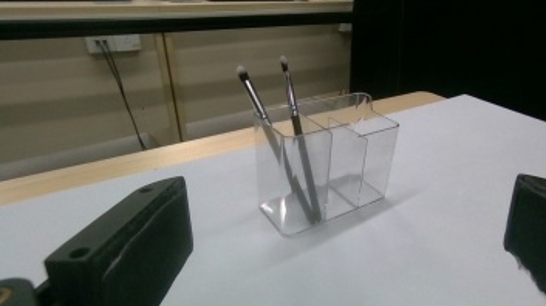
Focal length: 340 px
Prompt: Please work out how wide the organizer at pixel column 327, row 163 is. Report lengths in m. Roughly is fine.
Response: 0.13 m

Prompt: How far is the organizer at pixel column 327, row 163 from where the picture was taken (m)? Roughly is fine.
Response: I'd estimate 0.28 m.

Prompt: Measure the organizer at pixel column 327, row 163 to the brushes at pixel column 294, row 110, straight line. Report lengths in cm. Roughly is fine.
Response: Straight line: 6 cm.

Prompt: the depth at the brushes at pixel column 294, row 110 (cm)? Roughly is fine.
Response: 30 cm.

